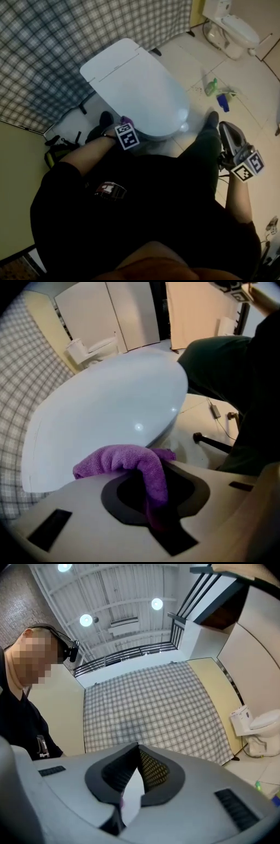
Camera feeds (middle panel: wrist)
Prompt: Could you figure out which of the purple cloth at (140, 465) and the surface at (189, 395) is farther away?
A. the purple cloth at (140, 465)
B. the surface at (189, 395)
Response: B.

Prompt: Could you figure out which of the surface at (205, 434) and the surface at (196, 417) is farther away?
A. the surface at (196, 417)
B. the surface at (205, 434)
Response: A.

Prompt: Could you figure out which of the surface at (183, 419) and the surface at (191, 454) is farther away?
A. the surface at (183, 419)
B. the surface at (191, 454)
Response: A.

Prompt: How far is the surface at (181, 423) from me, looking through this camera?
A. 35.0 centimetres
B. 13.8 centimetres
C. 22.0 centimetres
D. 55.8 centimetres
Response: D.

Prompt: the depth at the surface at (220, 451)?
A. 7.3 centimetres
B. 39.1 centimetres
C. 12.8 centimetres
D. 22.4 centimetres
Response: B.

